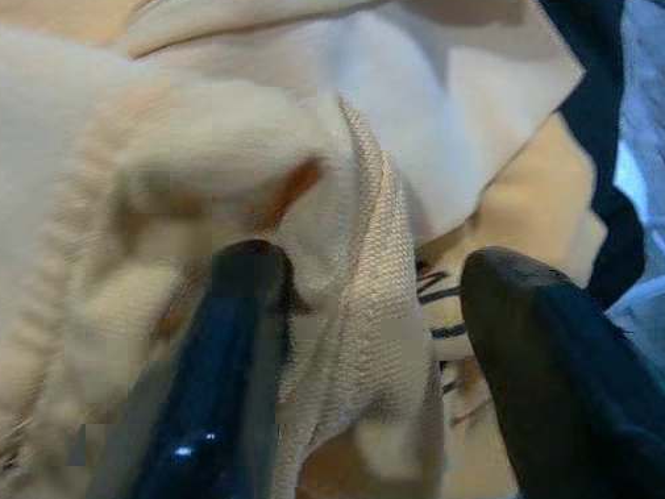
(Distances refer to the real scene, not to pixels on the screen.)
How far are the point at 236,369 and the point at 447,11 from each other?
12.3cm

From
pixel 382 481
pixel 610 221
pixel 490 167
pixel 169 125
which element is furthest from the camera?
pixel 610 221

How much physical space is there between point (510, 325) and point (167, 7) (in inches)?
3.84

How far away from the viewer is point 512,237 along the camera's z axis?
0.494 ft

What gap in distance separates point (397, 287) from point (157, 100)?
5.7 cm

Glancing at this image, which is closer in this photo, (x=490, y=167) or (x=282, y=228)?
(x=282, y=228)

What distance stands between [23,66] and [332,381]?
0.085 m

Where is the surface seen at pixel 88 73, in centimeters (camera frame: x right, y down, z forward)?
(-4.8, -3.5, 10.4)

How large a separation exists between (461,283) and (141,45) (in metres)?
0.085

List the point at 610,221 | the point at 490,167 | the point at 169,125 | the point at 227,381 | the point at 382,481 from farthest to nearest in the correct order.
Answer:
1. the point at 610,221
2. the point at 490,167
3. the point at 382,481
4. the point at 169,125
5. the point at 227,381

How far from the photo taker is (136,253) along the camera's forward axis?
98mm

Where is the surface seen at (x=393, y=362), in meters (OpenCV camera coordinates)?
(0.011, 0.021, 0.101)

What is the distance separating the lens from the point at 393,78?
0.125 metres

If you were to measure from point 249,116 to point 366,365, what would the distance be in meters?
0.050

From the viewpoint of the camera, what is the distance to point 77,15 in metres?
0.114

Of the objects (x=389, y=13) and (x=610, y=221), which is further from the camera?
(x=610, y=221)

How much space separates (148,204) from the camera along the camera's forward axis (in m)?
0.096

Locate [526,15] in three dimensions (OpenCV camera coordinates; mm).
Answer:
(57, -69, 155)

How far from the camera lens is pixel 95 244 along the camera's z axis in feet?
0.318

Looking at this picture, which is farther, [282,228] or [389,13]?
[389,13]

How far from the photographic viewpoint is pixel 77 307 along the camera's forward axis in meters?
0.096

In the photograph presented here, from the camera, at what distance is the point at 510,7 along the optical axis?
0.153 meters

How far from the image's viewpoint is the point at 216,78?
0.112 m
